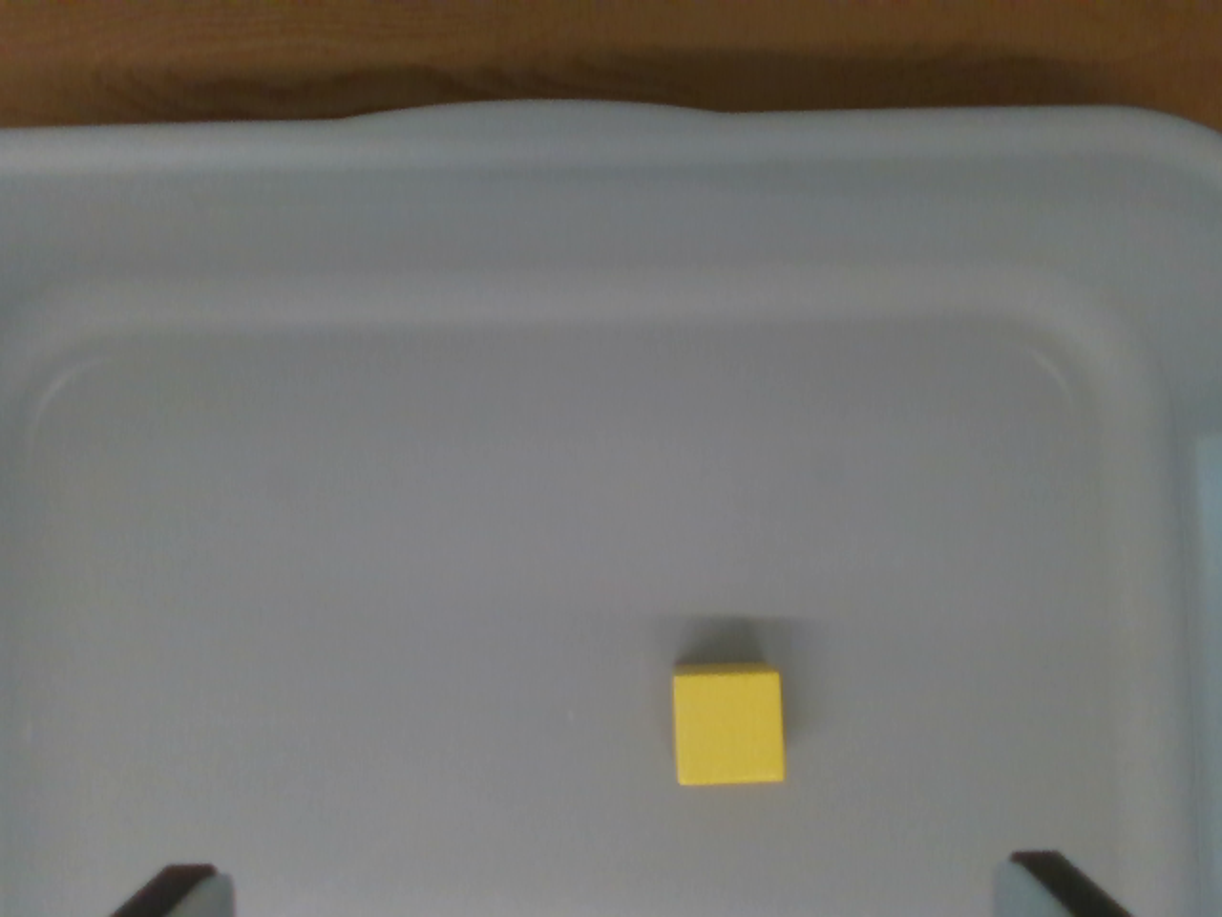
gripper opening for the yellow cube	4.3 cm
